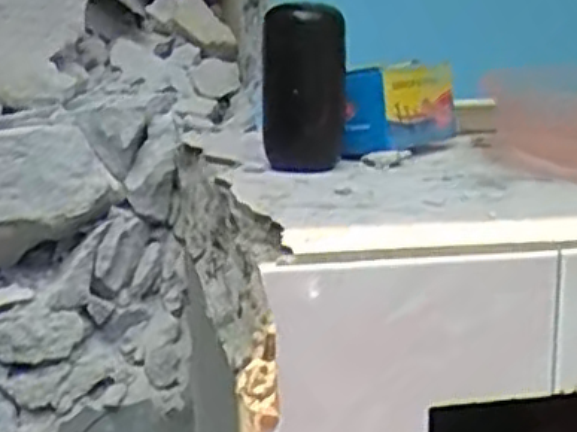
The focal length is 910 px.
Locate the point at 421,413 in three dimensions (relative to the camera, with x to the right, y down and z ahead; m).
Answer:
(0.073, 0.109, 0.503)

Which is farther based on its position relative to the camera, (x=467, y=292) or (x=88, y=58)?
(x=88, y=58)

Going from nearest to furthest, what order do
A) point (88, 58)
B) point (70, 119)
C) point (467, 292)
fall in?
point (467, 292) → point (70, 119) → point (88, 58)

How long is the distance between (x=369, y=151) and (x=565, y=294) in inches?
11.27

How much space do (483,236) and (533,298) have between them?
0.155ft

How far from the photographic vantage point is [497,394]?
507mm

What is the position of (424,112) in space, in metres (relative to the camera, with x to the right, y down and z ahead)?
(0.119, -0.091, 0.799)

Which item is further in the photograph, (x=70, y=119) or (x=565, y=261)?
(x=70, y=119)

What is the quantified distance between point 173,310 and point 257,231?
437 mm

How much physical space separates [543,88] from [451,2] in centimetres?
25.8

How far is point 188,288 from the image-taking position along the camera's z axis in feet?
3.240

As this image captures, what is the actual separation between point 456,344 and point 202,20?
29.75 inches

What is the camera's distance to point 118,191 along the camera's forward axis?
0.987 meters

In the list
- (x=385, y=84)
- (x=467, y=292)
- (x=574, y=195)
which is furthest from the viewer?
(x=385, y=84)

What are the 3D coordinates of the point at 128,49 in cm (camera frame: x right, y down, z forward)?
(-20.2, -21.1, 115.4)

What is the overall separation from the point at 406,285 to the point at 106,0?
0.864 meters

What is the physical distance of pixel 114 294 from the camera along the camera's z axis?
97.9cm

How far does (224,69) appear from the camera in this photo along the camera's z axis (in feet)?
3.592

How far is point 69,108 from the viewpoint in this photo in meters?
0.969

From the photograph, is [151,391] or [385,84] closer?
[385,84]

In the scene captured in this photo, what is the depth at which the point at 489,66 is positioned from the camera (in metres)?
0.918

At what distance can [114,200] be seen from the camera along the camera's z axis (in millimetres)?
983

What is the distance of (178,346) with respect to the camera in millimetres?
991
